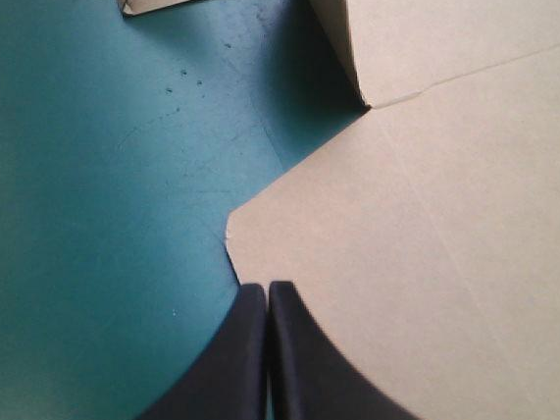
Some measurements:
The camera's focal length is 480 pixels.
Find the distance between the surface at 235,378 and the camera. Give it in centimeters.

Approximately 7.7 centimeters.

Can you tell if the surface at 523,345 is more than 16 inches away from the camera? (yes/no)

no

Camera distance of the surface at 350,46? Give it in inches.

The camera is 9.8 inches from the surface at 350,46.

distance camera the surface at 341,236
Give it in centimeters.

Maybe 24.1 centimeters.

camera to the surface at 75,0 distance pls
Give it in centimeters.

It's about 26.9 centimeters away.

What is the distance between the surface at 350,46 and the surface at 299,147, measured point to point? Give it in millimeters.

It's about 58 millimeters.

